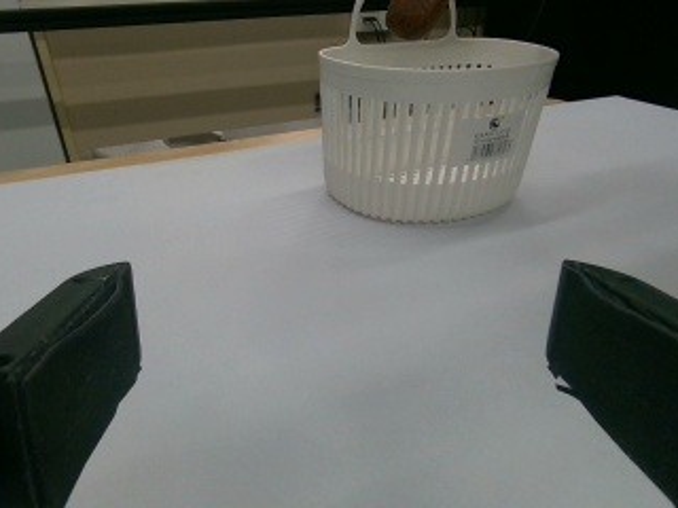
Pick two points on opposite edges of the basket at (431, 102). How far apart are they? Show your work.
Physical size ≈ 14.2 cm
Edges: (320, 96), (527, 149)
Size in the image = √((527 - 320)² + (149 - 96)²) = 214 px
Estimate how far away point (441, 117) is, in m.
0.27
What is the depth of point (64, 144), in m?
1.33
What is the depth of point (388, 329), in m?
0.22
